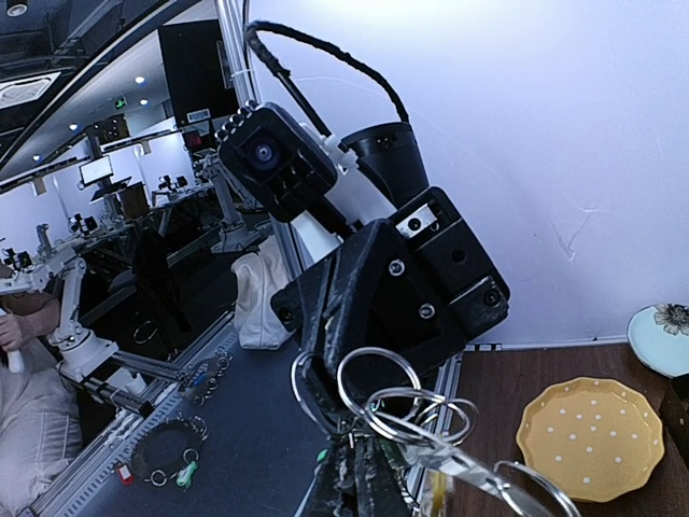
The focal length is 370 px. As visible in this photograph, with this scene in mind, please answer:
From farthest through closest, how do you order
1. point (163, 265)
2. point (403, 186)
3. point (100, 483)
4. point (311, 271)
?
point (163, 265) > point (100, 483) > point (403, 186) > point (311, 271)

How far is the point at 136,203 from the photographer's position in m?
2.924

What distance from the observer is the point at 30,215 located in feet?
7.553

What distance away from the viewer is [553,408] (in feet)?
1.340

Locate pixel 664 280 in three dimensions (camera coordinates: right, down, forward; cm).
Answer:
(55.1, 4.4, 47.2)

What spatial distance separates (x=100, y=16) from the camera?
2.849 meters

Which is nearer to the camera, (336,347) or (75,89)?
(336,347)

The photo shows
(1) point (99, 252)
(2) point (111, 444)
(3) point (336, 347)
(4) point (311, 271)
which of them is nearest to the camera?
(3) point (336, 347)

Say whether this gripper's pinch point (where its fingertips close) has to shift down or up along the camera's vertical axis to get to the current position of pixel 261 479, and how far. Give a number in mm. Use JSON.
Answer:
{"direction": "down", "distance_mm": 250}

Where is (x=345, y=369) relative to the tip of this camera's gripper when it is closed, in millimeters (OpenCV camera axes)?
(-3, -25, 1)

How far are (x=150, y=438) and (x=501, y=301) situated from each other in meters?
0.626

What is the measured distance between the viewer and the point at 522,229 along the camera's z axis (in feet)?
1.785

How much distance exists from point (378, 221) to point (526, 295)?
53.6cm

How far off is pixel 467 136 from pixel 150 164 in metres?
3.875

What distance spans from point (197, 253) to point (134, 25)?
268.6cm

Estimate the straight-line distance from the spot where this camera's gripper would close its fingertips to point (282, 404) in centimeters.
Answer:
51.8

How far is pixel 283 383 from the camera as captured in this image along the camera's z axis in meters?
0.608

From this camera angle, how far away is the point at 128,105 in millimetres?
3781

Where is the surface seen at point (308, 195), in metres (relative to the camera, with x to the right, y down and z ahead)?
(-0.019, -0.028, 0.168)

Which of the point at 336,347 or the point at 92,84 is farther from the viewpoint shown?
the point at 92,84

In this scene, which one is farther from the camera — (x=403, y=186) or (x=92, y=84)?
(x=92, y=84)

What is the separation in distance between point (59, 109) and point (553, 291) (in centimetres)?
605.6

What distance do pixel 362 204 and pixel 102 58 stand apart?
499.3 cm

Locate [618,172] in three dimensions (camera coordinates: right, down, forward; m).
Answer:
(0.415, -0.127, 0.448)

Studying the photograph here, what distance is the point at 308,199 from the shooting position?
0.556ft

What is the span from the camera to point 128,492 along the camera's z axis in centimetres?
40.7

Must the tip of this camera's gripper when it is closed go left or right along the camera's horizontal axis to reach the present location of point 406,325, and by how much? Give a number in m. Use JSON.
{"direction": "right", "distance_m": 0.021}
